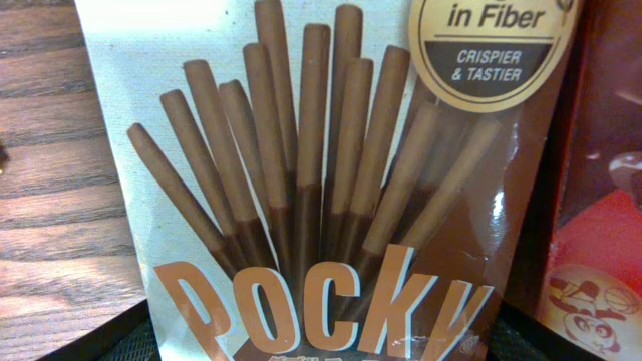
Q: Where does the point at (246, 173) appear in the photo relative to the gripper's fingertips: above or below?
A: Above.
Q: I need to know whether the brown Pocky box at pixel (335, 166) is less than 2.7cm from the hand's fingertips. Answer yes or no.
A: No.
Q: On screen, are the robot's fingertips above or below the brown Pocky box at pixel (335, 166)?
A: Below.
